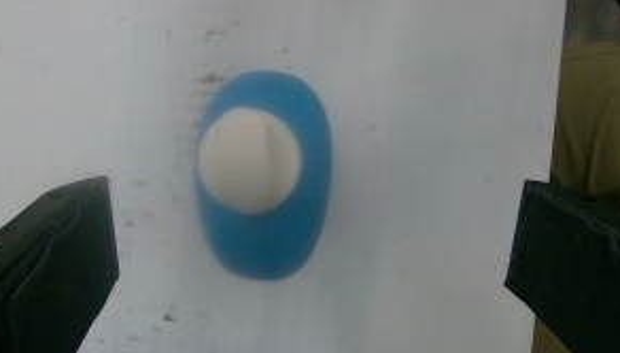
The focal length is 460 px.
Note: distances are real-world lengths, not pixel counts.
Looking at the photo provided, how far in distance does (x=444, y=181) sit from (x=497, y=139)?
0.152ft

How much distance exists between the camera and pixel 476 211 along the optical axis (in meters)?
0.333

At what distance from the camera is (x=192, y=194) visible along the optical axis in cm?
33.6

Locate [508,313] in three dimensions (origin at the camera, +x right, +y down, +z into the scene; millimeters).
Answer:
(136, 95, 334)

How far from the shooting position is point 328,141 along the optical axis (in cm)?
33.3

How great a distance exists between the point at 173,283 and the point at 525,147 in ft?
0.885

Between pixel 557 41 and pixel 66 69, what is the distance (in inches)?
14.01

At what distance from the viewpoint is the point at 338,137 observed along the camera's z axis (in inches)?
13.11

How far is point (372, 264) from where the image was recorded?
0.335m

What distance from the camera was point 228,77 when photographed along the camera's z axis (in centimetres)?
33.4

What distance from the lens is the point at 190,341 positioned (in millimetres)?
340

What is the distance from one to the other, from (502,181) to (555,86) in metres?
0.074

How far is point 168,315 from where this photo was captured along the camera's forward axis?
340mm

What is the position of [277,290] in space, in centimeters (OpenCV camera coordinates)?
(-2.5, 8.3, 33.7)
